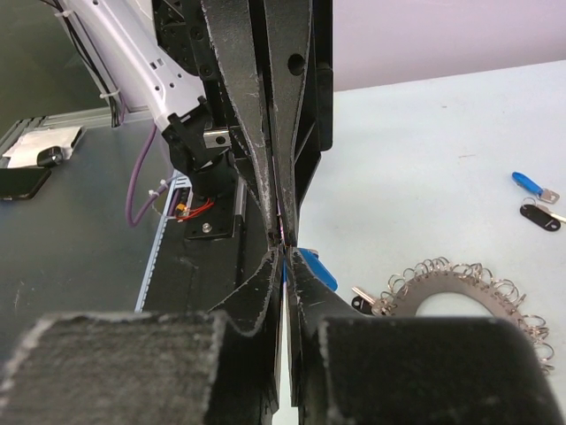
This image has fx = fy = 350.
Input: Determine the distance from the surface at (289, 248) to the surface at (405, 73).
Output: That's roughly 72.3 centimetres.
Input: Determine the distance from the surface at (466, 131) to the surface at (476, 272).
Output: That's roughly 27.8 centimetres.
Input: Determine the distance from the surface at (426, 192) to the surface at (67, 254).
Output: That's roughly 54.7 centimetres.
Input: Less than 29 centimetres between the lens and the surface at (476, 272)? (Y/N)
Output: N
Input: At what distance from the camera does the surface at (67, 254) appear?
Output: It's about 52.6 centimetres away.
